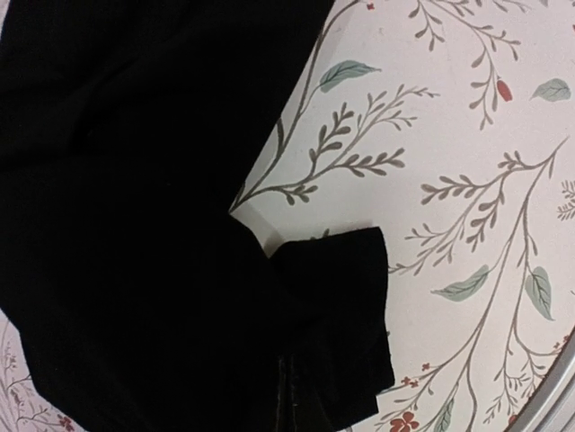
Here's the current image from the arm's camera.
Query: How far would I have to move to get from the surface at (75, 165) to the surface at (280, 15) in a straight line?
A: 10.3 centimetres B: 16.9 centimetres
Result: A
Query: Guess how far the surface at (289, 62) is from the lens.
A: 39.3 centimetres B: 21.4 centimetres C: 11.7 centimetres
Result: C
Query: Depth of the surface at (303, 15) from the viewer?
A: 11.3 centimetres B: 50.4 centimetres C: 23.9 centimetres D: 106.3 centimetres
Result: A
